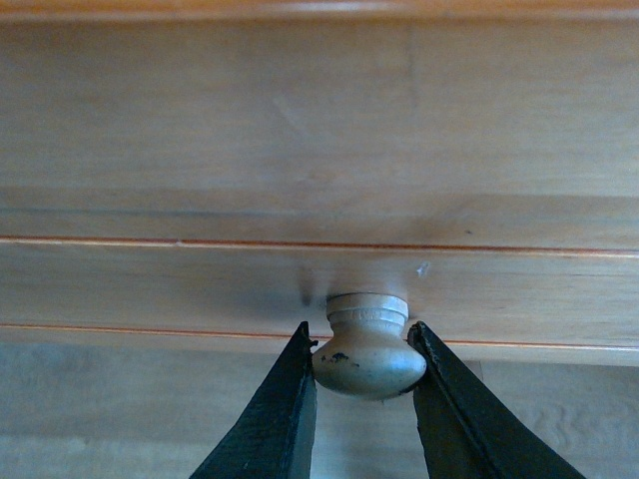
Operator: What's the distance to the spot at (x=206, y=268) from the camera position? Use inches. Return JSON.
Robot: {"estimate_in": 2.8}
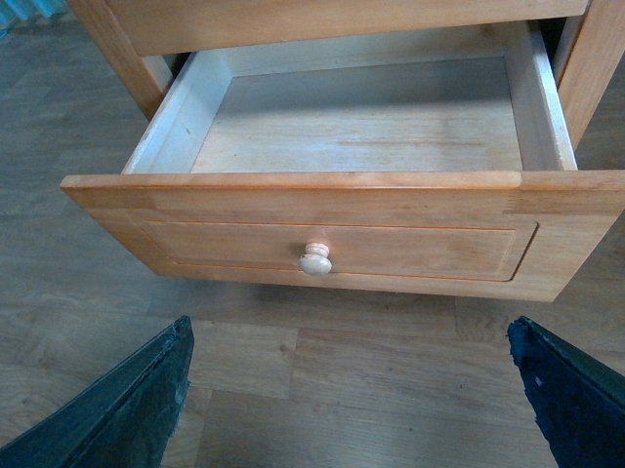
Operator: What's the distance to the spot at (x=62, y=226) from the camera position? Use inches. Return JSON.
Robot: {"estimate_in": 35.0}
